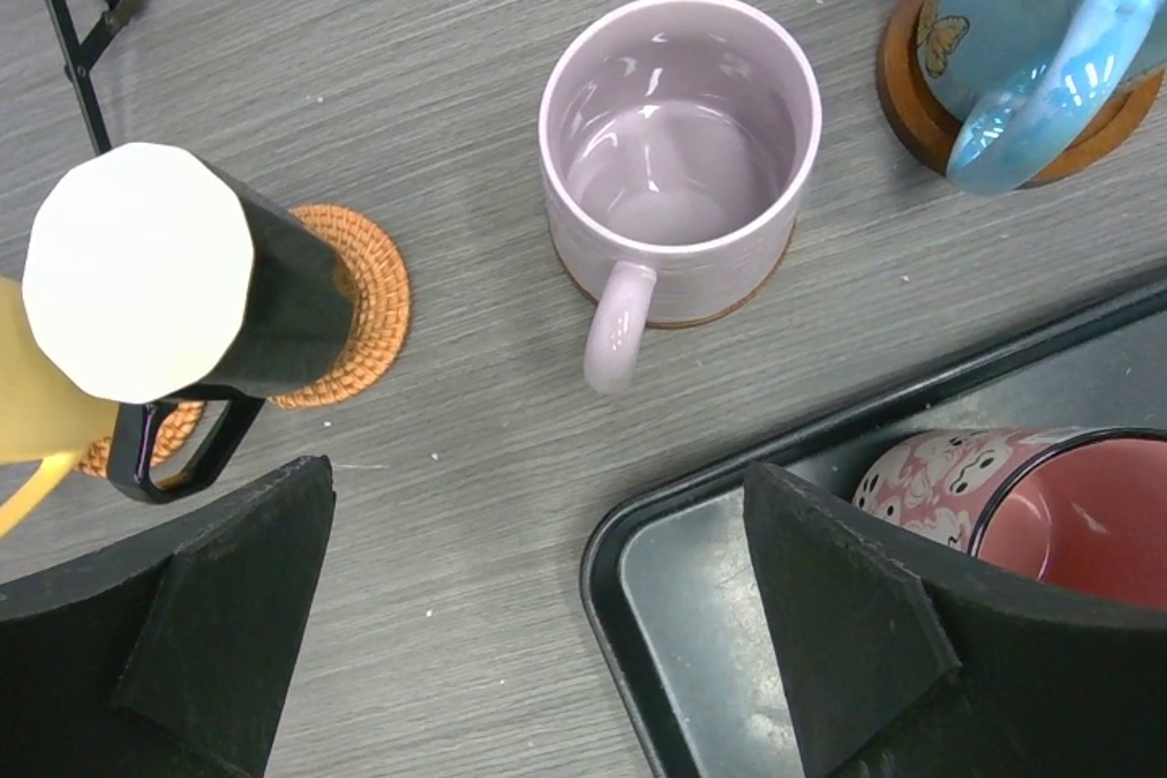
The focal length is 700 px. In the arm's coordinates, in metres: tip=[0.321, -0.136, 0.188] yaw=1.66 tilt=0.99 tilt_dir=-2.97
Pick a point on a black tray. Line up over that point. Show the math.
Black tray: at (1127, 363)
Going straight down, the gripper lands at: (590, 475)
Gap right in the image ~ 0.225 m
Gap up in the image ~ 0.046 m
Image right, in the arm's axes = (cos(yaw), sin(yaw)) = (cos(1.66), sin(1.66)) = (-0.089, 0.996)
Image up, in the arm's axes = (-sin(yaw), cos(yaw)) = (-0.996, -0.089)
Move = gap right * image right + gap up * image up = 0.225 * (-0.089, 0.996) + 0.046 * (-0.996, -0.089) = (-0.066, 0.220) m
Target = tip + move = (0.321, -0.136) + (-0.066, 0.220) = (0.255, 0.084) m
Distance to move = sqrt((-0.066)**2 + 0.220**2) = 0.230 m
Lined up before moving (within 0.02 m)? 0.230 >= 0.02, so no
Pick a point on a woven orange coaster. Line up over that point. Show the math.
Woven orange coaster: at (373, 279)
Going straight down, the gripper lands at: (590, 475)
Gap right in the image ~ -0.101 m
Gap up in the image ~ 0.092 m
Image right, in the arm's axes = (cos(yaw), sin(yaw)) = (cos(1.66), sin(1.66)) = (-0.089, 0.996)
Image up, in the arm's axes = (-sin(yaw), cos(yaw)) = (-0.996, -0.089)
Move = gap right * image right + gap up * image up = -0.101 * (-0.089, 0.996) + 0.092 * (-0.996, -0.089) = (-0.083, -0.109) m
Target = tip + move = (0.321, -0.136) + (-0.083, -0.109) = (0.238, -0.245) m
Distance to move = sqrt((-0.083)**2 + (-0.109)**2) = 0.137 m
Lined up before moving (within 0.02 m)? 0.137 >= 0.02, so no
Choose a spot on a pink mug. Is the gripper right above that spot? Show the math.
Pink mug: at (1094, 509)
Going straight down, the gripper lands at: (590, 475)
Gap right in the image ~ 0.177 m
Gap up in the image ~ -0.012 m
Image right, in the arm's axes = (cos(yaw), sin(yaw)) = (cos(1.66), sin(1.66)) = (-0.089, 0.996)
Image up, in the arm's axes = (-sin(yaw), cos(yaw)) = (-0.996, -0.089)
Move = gap right * image right + gap up * image up = 0.177 * (-0.089, 0.996) + (-0.012) * (-0.996, -0.089) = (-0.004, 0.177) m
Target = tip + move = (0.321, -0.136) + (-0.004, 0.177) = (0.317, 0.041) m
Distance to move = sqrt((-0.004)**2 + 0.177**2) = 0.177 m
Lined up (within 0.02 m)? 0.177 >= 0.02, so no
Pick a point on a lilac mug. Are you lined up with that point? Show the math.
Lilac mug: at (678, 112)
Going straight down, the gripper lands at: (590, 475)
Gap right in the image ~ 0.041 m
Gap up in the image ~ 0.157 m
Image right, in the arm's axes = (cos(yaw), sin(yaw)) = (cos(1.66), sin(1.66)) = (-0.089, 0.996)
Image up, in the arm's axes = (-sin(yaw), cos(yaw)) = (-0.996, -0.089)
Move = gap right * image right + gap up * image up = 0.041 * (-0.089, 0.996) + 0.157 * (-0.996, -0.089) = (-0.160, 0.027) m
Target = tip + move = (0.321, -0.136) + (-0.160, 0.027) = (0.161, -0.109) m
Distance to move = sqrt((-0.160)**2 + 0.027**2) = 0.162 m
Lined up (within 0.02 m)? 0.162 >= 0.02, so no
